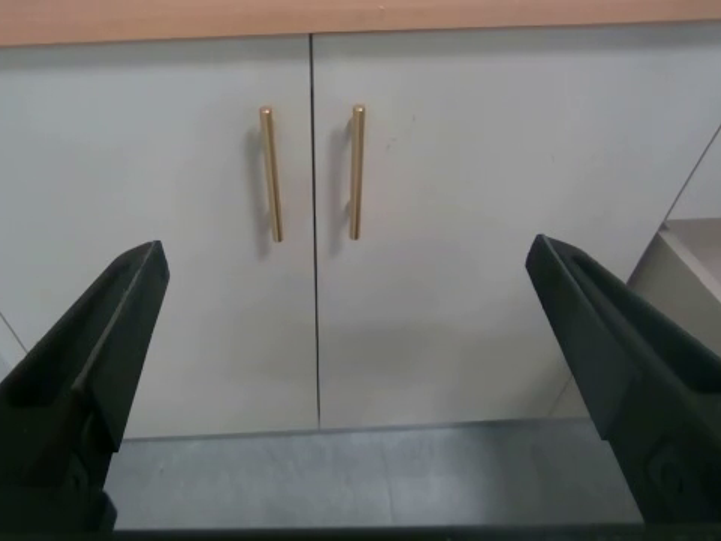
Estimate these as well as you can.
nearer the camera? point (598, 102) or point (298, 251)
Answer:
Point (598, 102).
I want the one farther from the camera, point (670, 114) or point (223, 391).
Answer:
Point (223, 391).
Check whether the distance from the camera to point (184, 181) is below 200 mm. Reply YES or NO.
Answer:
NO.
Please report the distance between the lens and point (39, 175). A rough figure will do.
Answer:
About 427 mm.
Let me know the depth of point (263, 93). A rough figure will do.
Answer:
About 409 mm.
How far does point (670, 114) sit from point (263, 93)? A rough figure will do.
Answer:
About 382 mm.
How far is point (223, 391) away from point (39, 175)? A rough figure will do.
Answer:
About 403 mm.
